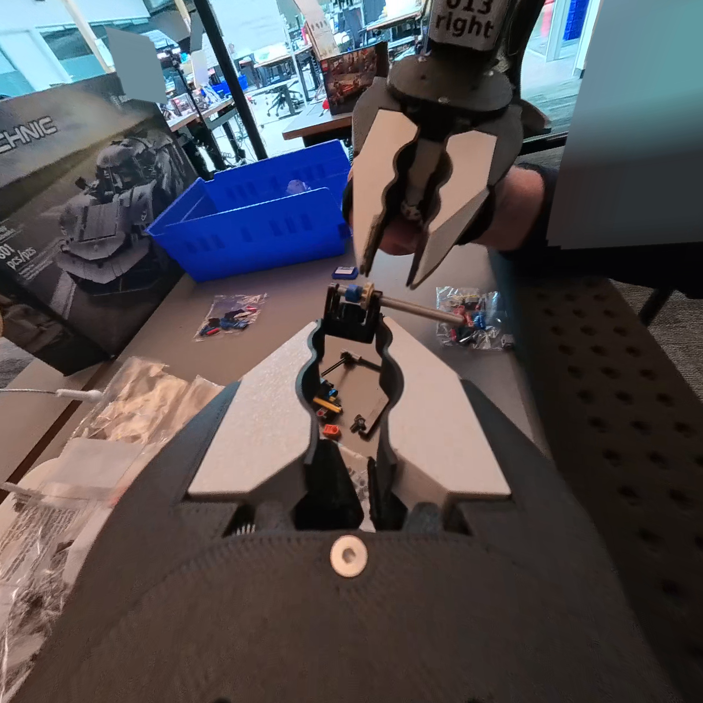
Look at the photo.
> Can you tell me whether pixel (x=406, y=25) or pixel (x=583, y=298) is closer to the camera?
pixel (x=583, y=298)
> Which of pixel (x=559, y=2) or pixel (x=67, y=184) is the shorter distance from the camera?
pixel (x=67, y=184)
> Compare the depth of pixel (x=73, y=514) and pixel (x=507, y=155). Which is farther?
pixel (x=73, y=514)
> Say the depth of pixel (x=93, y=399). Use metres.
0.206 m
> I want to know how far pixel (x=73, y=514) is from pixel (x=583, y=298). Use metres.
0.483 m
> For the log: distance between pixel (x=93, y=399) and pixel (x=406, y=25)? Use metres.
6.324 m
